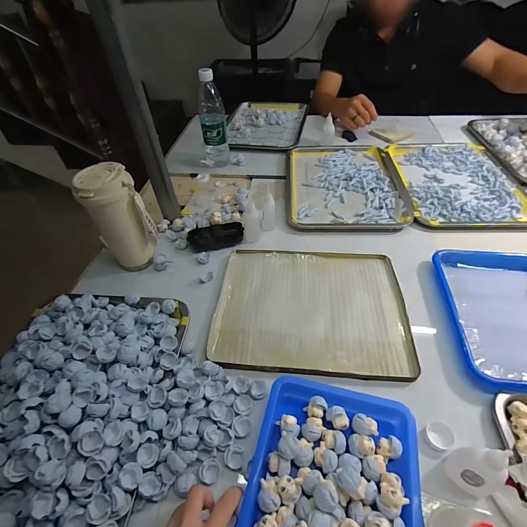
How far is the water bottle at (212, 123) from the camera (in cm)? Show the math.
Opposite edges: (204, 67), (220, 167)
True size: about 26.2 cm
Size in the image = sqrt((220 - 204)^2 + (167 - 67)^2) = 101 px
Focal length: about 300 px
Distance from the camera = focal length * true size / size in the image = 300 * 26.2 / 101 = 77.8 cm
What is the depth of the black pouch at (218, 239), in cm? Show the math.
Opposite edges: (187, 241), (243, 232)
True size: about 11.6 cm
Size in the image = sqrt((243 - 187)^2 + (241 - 232)^2) = 57 px
Distance from the camera = focal length * true size / size in the image = 300 * 11.6 / 57 = 61.1 cm
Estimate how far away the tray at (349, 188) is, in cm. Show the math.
Opposite edges: (285, 196), (410, 197)
True size: about 31.1 cm
Size in the image = sqrt((410 - 285)^2 + (197 - 196)^2) = 125 px
Distance from the camera = focal length * true size / size in the image = 300 * 31.1 / 125 = 74.6 cm
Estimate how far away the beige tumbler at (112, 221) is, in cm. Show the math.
Opposite edges: (89, 166), (152, 263)
True size: about 20.3 cm
Size in the image = sqrt((152 - 89)^2 + (263 - 166)^2) = 116 px
Distance from the camera = focal length * true size / size in the image = 300 * 20.3 / 116 = 52.5 cm
